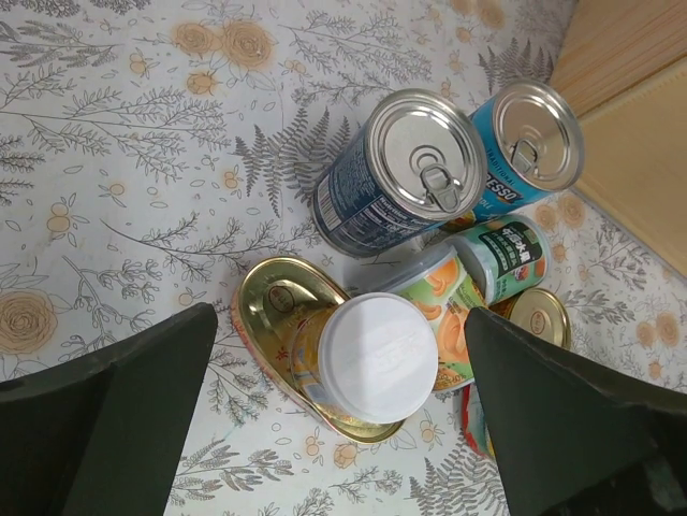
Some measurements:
Q1. How far is the white lid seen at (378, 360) from the fingertips along the camera's axes (x right, y down, z forward)? Express x, y, z in inches as the signed offset from the fingertips to it.
A1. (0.8, 1.2, 2.3)

